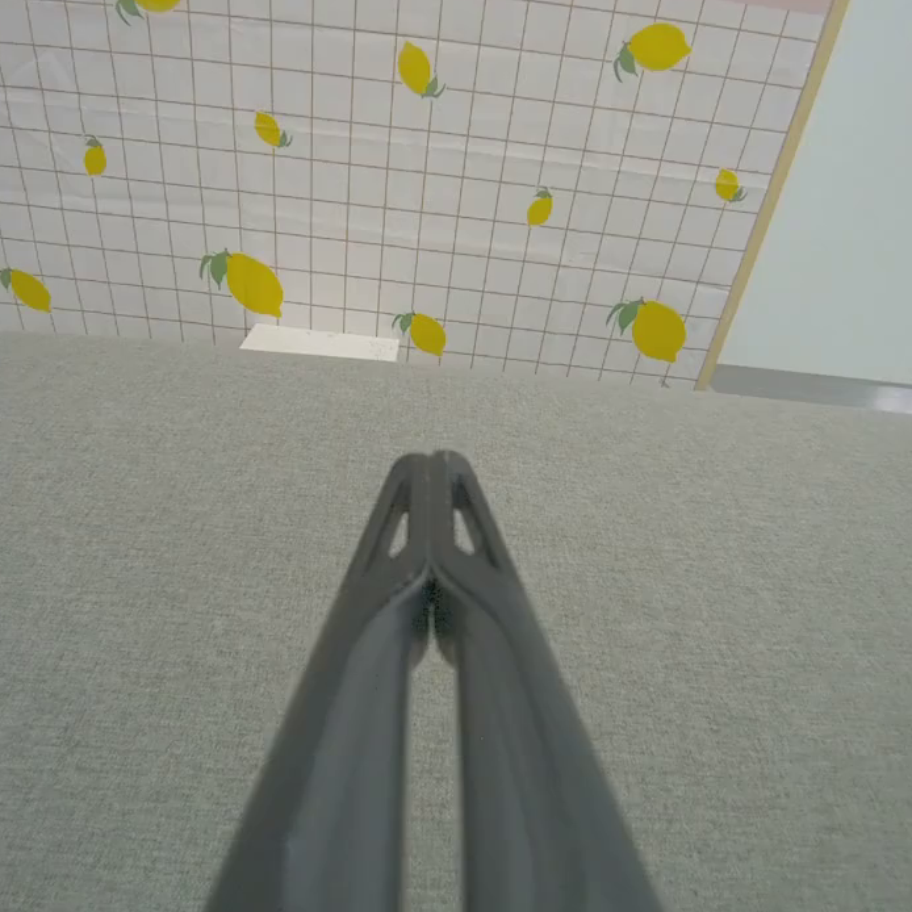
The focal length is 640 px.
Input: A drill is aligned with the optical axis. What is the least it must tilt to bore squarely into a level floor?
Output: about 54°
